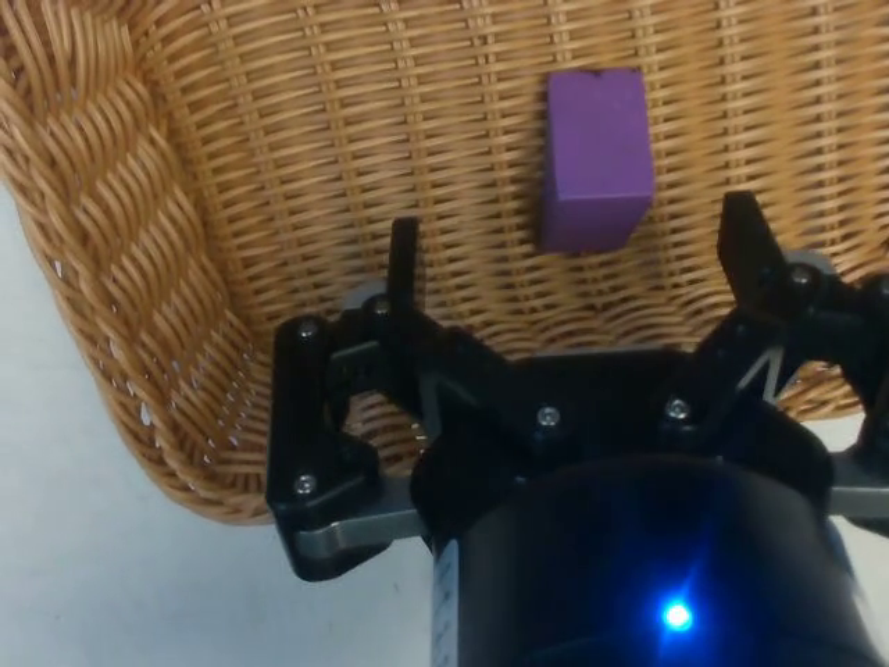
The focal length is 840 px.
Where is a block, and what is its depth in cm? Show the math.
Pixel: (600, 167)
Edge pixels: (596, 72), (596, 250)
Apparent span = 250 − 72 = 178 px
Real span ≈ 5.8 cm
Depth = focal length × real span ÷ apparent span = 840 × 5.8 ÷ 178 = 27.4 cm
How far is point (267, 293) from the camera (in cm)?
30.0
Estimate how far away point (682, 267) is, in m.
0.300
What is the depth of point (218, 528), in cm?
35.7
